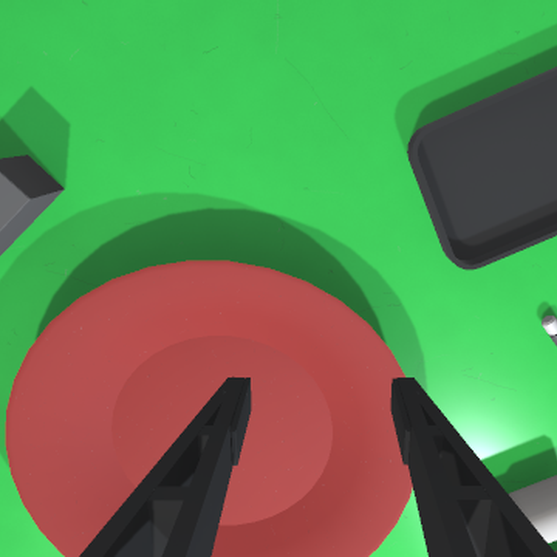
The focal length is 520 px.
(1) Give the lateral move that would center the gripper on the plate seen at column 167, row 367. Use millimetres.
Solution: left by 78 mm
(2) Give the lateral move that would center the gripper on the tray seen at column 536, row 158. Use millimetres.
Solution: right by 99 mm
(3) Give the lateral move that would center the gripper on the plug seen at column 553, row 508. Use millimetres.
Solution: right by 121 mm
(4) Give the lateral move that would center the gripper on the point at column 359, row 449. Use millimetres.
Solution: right by 19 mm
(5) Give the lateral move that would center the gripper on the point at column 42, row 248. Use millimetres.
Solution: left by 132 mm
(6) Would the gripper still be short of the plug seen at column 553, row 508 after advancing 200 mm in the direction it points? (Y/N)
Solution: N
